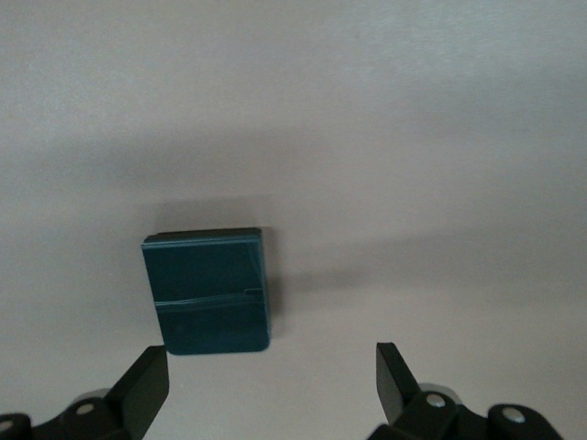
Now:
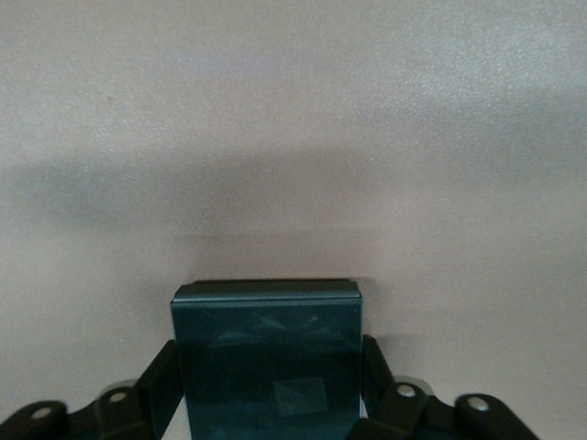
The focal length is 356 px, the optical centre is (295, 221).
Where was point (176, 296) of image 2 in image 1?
[145, 242]
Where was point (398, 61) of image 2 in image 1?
[273, 90]
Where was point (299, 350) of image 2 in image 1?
[222, 272]
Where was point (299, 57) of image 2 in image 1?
[211, 88]
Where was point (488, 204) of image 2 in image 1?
[337, 178]
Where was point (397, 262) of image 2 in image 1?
[284, 216]
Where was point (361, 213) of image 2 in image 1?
[258, 185]
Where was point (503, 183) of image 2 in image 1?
[345, 165]
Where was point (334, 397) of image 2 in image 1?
[247, 301]
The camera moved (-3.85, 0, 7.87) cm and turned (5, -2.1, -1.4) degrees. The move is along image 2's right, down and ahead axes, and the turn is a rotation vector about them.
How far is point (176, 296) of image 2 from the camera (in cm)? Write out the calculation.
Same point in image 1: (145, 242)
Lens distortion: small
Without the rotation = (145, 242) rotated by (-5, 2.1, 1.4) degrees = (158, 269)
Shift in y = 269 - 296 = -27 px
Pixels from centre = 269 - 221 = 48 px
Depth = (focal length * move down - pixels from centre * move ahead) / shift = (356 * 0 - 48 * 7.87) / (-27) = (0 - 377.76) / (-27) = -377.76 / (-27) = 14.0 cm
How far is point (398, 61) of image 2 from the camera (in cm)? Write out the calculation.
Same point in image 1: (273, 90)
Lens distortion: small
Without the rotation = (273, 90) rotated by (-5, 2.1, 1.4) degrees = (289, 124)
Shift in x = 289 - 398 = -109 px
Pixels from centre = 289 - 295 = -6 px
Depth = (focal length * move right - pixels from centre * move ahead) / shift = (356 * (-3.85) - (-6) * 7.87) / (-109) = (-1370.6 - (-47.22)) / (-109) = -1323.38 / (-109) = 12.1 cm
